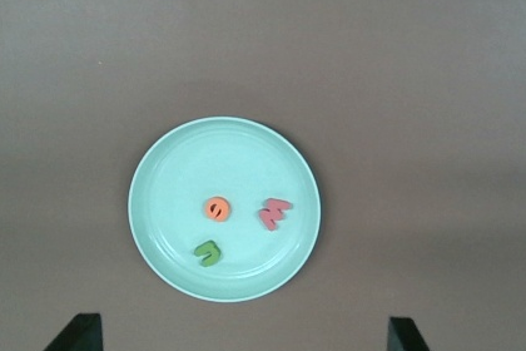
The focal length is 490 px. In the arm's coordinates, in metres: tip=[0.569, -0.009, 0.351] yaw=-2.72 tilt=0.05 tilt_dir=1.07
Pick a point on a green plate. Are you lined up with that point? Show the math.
Green plate: at (223, 157)
Spot straight below the gripper: (280, 160)
Gap right in the image ≈ -0.059 m
Gap up in the image ≈ 0.002 m
Image right, in the arm's axes = (cos(yaw), sin(yaw)) = (cos(-2.72), sin(-2.72)) = (-0.912, -0.409)
Image up, in the arm's axes = (-sin(yaw), cos(yaw)) = (0.409, -0.912)
Move = gap right × image right + gap up × image up = -0.059 × (-0.912, -0.409) + 0.002 × (0.409, -0.912) = (0.055, 0.022) m
Target = tip + move = (0.569, -0.009) + (0.055, 0.022) = (0.624, 0.013) m
Length of the move = √(0.055² + 0.022²) = 0.059 m
Lined up (within 0.02 m)? 0.059 ≥ 0.02, so no
